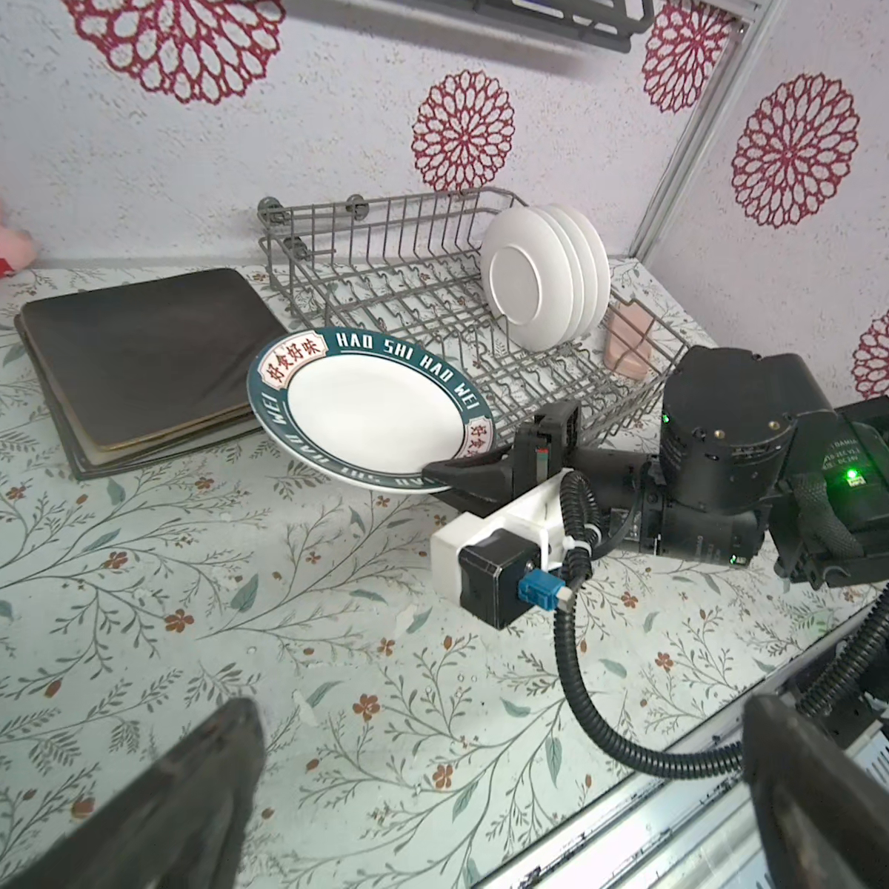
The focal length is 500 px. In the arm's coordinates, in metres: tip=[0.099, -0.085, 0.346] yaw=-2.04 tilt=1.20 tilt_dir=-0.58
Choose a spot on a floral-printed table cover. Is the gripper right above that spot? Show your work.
Floral-printed table cover: at (59, 616)
Spot straight below the gripper: (369, 862)
Error right in the picture: about -0.254 m
Error up in the picture: about 0.137 m
Picture right, in the arm's axes = (cos(yaw), sin(yaw)) = (cos(-2.04), sin(-2.04)) = (-0.452, -0.892)
Picture up, in the arm's axes = (-sin(yaw), cos(yaw)) = (0.892, -0.452)
Move = error right * picture right + error up * picture up = -0.254 * (-0.452, -0.892) + 0.137 * (0.892, -0.452) = (0.237, 0.165) m
New position = tip + move = (0.099, -0.085) + (0.237, 0.165) = (0.336, 0.080) m
Distance to move = sqrt(0.237^2 + 0.165^2) = 0.289 m
Lined up (within 0.02 m)? 0.289 >= 0.02, so no
